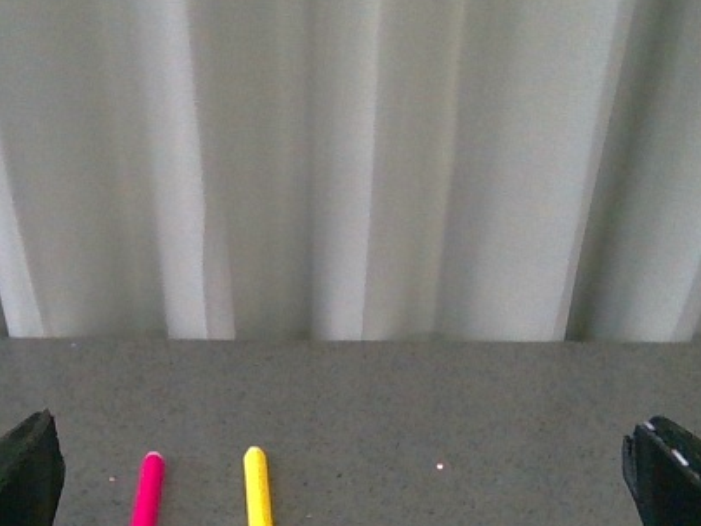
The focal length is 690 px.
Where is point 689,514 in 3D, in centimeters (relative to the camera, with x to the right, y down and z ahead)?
(4.2, 3.1, 8.9)

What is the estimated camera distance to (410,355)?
2.142ft

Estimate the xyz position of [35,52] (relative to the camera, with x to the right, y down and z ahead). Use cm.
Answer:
(-24.7, -16.5, 52.2)

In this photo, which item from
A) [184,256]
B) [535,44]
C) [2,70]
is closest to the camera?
[2,70]

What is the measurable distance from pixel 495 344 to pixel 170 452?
325 millimetres

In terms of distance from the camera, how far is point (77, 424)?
53.4cm

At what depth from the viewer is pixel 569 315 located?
716 millimetres

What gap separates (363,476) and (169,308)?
26.2cm

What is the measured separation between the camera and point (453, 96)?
1.932ft

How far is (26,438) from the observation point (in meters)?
0.085

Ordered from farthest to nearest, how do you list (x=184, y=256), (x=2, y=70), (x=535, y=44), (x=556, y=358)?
(x=556, y=358) → (x=184, y=256) → (x=535, y=44) → (x=2, y=70)

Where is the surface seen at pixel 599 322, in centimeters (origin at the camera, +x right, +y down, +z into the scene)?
(24.7, 6.0, 71.9)

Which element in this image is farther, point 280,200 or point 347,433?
point 280,200

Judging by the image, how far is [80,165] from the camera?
589 millimetres

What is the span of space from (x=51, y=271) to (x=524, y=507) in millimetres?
443

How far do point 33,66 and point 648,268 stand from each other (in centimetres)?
56.7

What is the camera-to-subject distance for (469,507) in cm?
48.1

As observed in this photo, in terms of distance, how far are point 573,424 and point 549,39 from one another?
30.5 centimetres

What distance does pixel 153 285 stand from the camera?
0.666m

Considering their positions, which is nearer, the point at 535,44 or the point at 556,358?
the point at 535,44

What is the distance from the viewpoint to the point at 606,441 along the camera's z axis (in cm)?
55.3

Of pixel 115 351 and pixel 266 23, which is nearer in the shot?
pixel 266 23

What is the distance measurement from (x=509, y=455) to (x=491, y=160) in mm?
247
